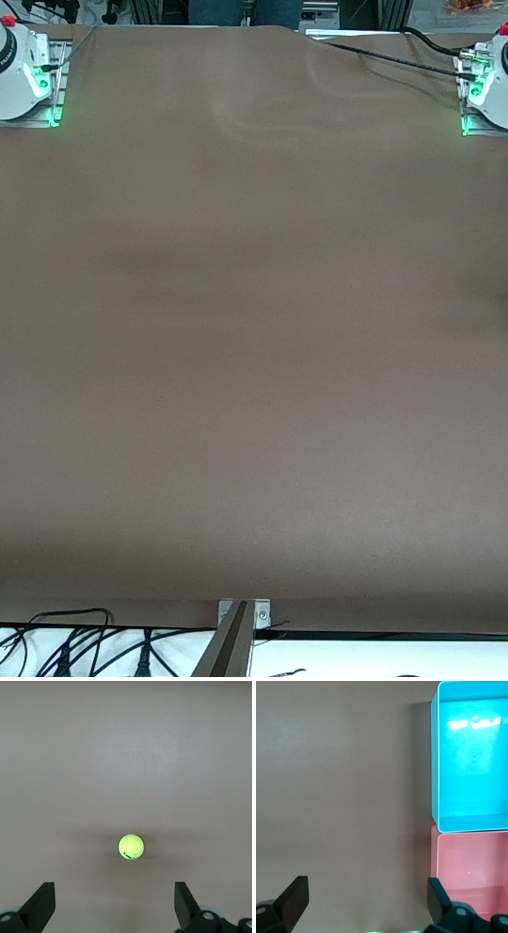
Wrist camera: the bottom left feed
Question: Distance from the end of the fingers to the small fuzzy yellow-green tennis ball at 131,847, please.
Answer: Around 34.3 centimeters to the small fuzzy yellow-green tennis ball at 131,847.

